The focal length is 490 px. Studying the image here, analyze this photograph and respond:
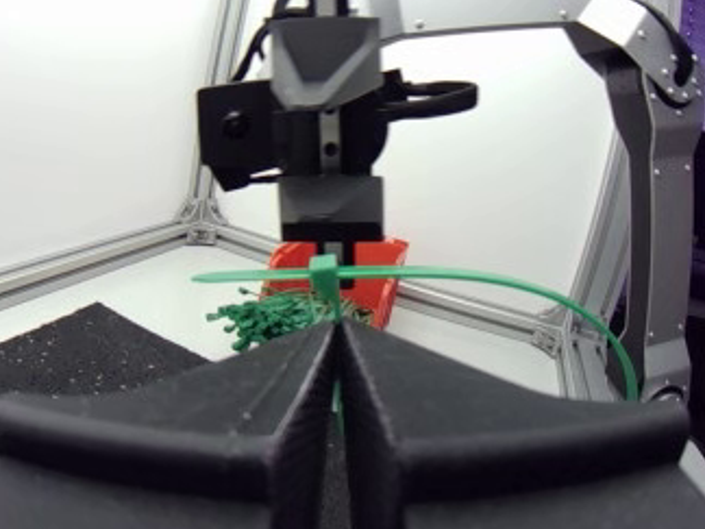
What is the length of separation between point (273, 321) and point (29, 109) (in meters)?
0.418

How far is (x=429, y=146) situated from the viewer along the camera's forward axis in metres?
0.780

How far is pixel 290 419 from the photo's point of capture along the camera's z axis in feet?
0.171

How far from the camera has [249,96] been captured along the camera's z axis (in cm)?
24.0

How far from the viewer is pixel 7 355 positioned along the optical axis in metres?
0.417

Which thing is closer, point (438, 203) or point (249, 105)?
point (249, 105)

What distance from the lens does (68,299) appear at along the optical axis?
0.590 metres

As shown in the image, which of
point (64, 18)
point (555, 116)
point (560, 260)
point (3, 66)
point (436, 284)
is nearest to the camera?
point (3, 66)

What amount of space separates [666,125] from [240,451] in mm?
349

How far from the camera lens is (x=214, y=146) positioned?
0.248 meters

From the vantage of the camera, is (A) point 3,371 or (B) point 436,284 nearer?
(A) point 3,371

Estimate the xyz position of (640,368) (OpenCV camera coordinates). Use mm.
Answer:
(233, 92, 347)

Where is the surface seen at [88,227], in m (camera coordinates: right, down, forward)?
(-0.409, -0.047, 0.686)

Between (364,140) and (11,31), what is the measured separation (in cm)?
50.2

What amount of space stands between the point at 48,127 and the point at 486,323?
729mm

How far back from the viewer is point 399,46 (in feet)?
2.456

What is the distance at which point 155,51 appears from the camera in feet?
2.285
